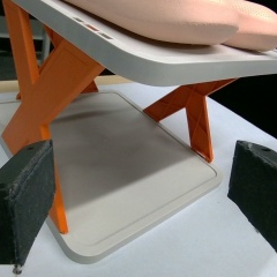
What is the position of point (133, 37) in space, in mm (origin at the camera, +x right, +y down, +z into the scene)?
(-3, -64, 157)

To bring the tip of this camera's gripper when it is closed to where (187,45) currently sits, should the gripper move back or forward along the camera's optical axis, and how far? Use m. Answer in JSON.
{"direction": "forward", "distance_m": 0.066}

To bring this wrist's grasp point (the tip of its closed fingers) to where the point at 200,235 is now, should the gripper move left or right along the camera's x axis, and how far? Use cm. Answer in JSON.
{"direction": "right", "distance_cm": 6.1}

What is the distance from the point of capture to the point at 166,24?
14.1cm

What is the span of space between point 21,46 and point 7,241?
169 mm

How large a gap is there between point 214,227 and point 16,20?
27.4 centimetres

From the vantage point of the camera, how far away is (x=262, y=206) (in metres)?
0.084

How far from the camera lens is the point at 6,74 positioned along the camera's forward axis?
5.921 ft

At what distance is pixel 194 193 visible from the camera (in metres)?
0.299

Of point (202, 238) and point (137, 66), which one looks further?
point (202, 238)

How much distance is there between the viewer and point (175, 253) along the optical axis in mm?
235

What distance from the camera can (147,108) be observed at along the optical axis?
1.381 ft

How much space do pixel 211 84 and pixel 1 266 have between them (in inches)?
11.93

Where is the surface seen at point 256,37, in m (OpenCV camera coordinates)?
(0.094, -0.081, 0.206)

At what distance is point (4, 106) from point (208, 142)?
28.4cm

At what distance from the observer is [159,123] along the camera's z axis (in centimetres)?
44.3

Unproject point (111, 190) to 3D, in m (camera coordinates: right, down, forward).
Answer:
(-0.029, 0.055, 0.261)

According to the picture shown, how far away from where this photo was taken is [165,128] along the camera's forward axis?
0.404 m

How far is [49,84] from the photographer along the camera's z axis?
0.565 feet

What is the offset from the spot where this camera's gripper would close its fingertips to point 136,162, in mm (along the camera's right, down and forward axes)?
(-5, 23, 201)

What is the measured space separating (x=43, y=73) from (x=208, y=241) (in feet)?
0.730

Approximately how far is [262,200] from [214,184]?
0.252 metres

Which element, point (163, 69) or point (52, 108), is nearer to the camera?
point (163, 69)

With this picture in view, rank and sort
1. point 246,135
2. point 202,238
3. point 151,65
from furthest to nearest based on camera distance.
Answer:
point 246,135
point 202,238
point 151,65

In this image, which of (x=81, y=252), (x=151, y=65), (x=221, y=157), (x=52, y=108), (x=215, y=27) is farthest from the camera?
(x=221, y=157)

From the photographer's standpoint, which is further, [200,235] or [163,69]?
[200,235]

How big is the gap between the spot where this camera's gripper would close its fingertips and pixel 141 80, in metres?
0.034
